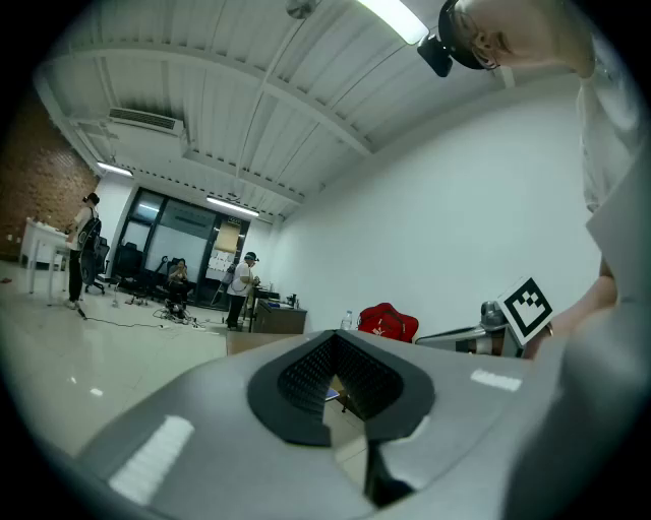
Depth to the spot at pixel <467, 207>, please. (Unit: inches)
30.8 in

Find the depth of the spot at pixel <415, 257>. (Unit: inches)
40.6 in

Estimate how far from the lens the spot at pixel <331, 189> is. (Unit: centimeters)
228.8 cm

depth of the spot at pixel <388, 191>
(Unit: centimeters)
137.4 cm

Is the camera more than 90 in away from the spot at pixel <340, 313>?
no

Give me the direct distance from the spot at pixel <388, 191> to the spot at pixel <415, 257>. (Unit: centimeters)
73.3 cm

